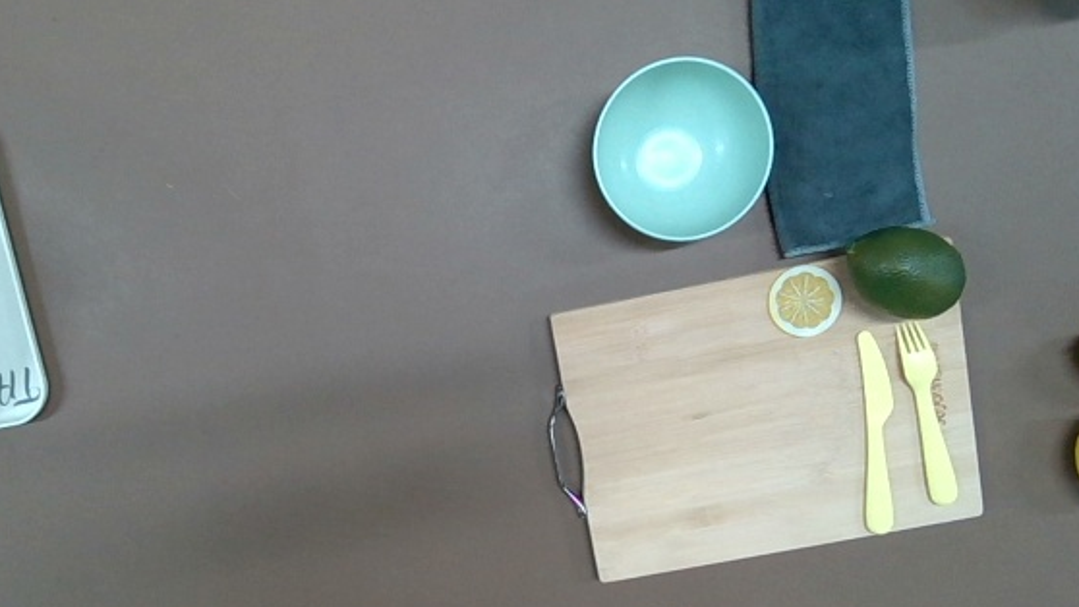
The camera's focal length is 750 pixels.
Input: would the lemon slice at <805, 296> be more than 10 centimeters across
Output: No.
